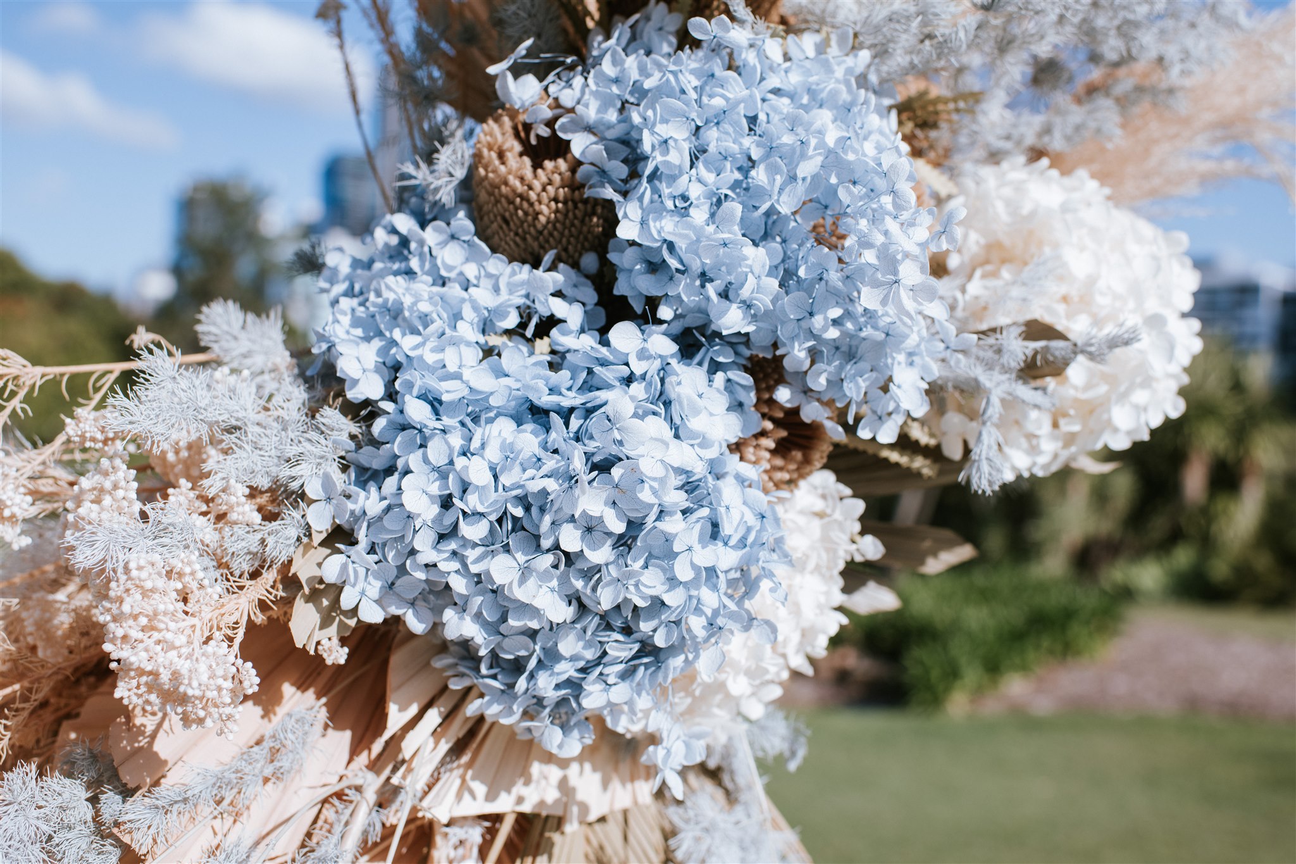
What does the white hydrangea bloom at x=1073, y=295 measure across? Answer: About 0.121m.
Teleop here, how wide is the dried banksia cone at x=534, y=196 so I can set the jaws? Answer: About 0.060m.
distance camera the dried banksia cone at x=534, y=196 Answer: About 0.417m.
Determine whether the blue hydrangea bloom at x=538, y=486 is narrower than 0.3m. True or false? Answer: True.
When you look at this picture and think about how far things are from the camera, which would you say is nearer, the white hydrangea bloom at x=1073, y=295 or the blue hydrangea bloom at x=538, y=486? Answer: The blue hydrangea bloom.
